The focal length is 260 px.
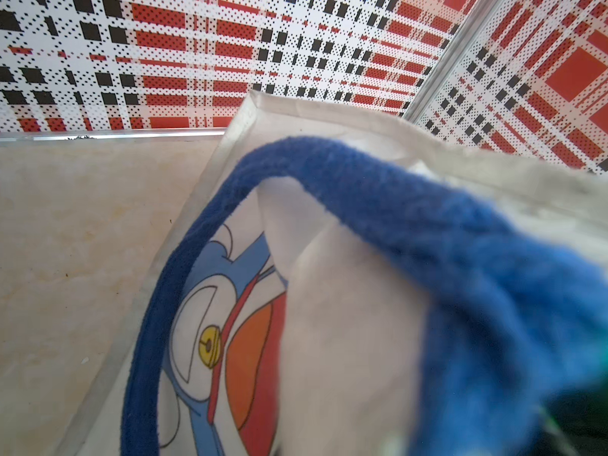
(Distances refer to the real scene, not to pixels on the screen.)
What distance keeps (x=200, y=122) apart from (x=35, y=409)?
0.483 metres

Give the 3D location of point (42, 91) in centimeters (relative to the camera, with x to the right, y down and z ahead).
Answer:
(-39.7, -19.6, 41.8)

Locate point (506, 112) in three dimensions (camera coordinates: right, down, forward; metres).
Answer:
(0.509, -0.272, 0.599)

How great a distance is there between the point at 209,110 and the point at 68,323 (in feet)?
1.386

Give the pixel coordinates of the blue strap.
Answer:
[390, 205]

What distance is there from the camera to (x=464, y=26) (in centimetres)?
63.0

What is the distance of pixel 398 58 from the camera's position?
0.638 metres

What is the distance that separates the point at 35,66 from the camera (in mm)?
392

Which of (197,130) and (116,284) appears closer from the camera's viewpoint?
(116,284)

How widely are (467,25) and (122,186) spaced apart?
851mm

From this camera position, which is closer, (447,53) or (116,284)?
(116,284)

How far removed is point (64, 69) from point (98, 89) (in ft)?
0.148

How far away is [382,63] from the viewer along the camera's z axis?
0.635m

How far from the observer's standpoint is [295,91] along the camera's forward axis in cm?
60.6

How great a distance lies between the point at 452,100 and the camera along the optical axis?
0.707m

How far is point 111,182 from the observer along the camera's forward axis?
0.426 meters

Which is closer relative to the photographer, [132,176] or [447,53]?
[132,176]

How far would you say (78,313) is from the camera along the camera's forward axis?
1.058 feet
